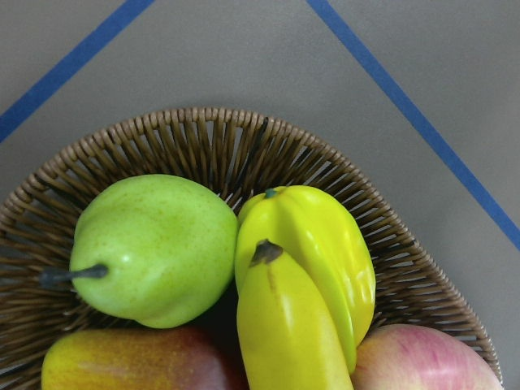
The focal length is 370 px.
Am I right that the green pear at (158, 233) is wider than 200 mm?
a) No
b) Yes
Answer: a
